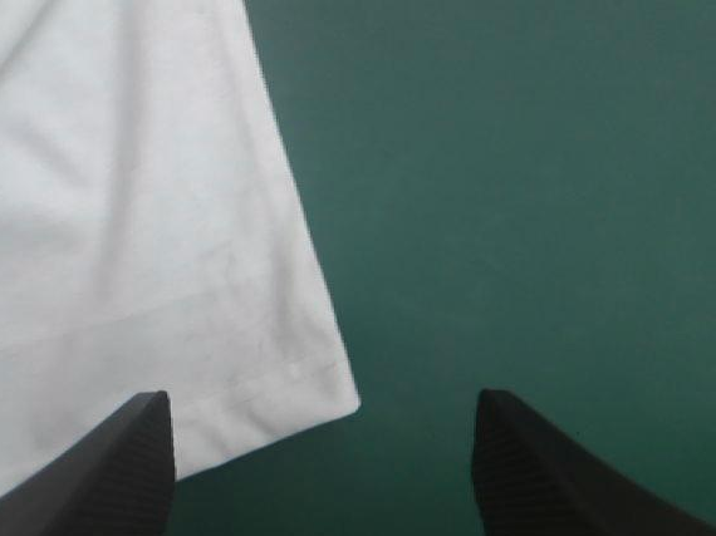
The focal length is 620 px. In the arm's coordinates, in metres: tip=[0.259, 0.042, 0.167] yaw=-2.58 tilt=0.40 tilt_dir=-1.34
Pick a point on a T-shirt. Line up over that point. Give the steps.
T-shirt: pixel (111, 244)
Where the gripper would land: (282, 373)
Error right in the picture: about -0.054 m
Error up in the picture: about 0.041 m
Picture right, in the arm's axes = (cos(yaw), sin(yaw)) = (cos(-2.58), sin(-2.58)) = (-0.846, -0.533)
Picture up, in the arm's axes = (-sin(yaw), cos(yaw)) = (0.533, -0.846)
Move = error right * picture right + error up * picture up = -0.054 * (-0.846, -0.533) + 0.041 * (0.533, -0.846) = (0.068, -0.006) m
New position = tip + move = (0.259, 0.042) + (0.068, -0.006) = (0.327, 0.036) m
Length of the move = sqrt(0.068^2 + (-0.006)^2) = 0.068 m
Lined up to begin with (within 0.02 m)? 0.068 >= 0.02, so no
